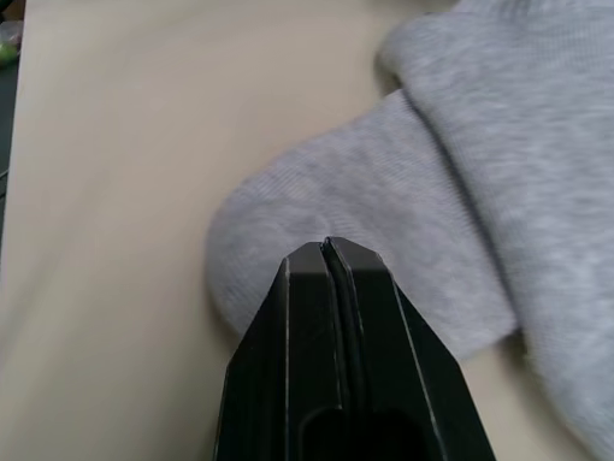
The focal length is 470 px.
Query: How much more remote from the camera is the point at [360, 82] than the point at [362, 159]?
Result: ~3 centimeters
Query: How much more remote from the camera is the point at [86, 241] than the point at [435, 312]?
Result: ~4 centimeters
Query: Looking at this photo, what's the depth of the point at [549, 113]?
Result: ~14 centimeters
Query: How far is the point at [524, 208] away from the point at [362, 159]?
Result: ~5 centimeters
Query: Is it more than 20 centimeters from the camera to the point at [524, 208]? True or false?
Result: false
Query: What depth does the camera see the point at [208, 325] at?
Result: ~12 centimeters
